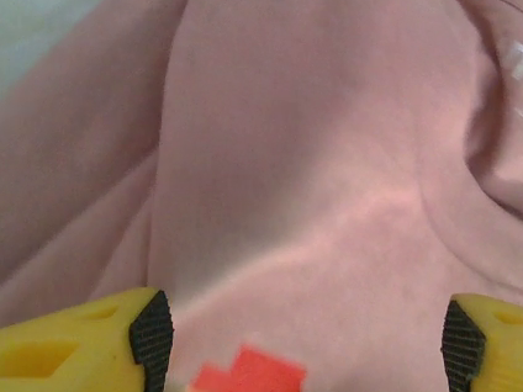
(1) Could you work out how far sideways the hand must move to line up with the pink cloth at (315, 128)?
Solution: right: 0.2 cm
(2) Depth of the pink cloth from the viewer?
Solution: 13.0 cm
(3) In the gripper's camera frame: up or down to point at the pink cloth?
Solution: up
